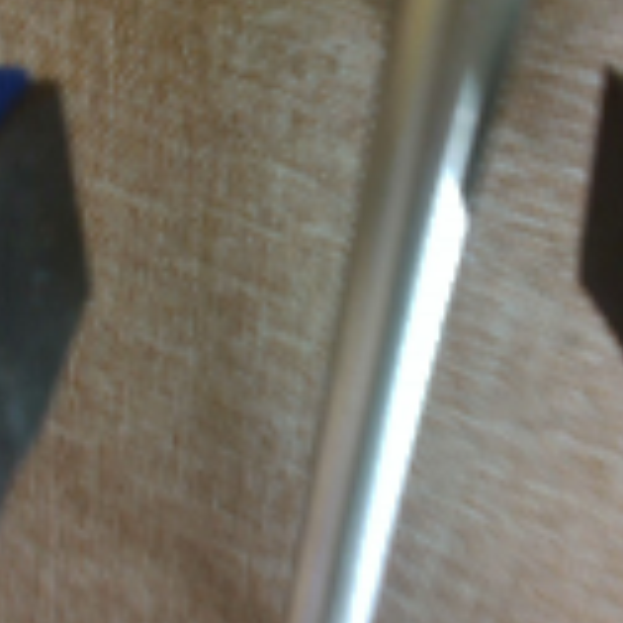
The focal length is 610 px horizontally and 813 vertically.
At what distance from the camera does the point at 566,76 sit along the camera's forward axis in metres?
0.253

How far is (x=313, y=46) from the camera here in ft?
0.858

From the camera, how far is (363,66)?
0.856 ft

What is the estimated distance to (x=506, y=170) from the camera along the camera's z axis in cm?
26.8

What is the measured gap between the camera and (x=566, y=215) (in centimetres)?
27.1

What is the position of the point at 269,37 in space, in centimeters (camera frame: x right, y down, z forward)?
(-1.8, -8.8, 26.3)

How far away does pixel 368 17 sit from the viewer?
255 mm

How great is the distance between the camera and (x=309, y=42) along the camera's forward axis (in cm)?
26.1

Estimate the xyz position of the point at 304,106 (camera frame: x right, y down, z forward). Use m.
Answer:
(-0.003, -0.068, 0.270)

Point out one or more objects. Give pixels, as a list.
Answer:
- pale strip (402, 294)

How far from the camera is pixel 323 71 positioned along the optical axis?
264 mm
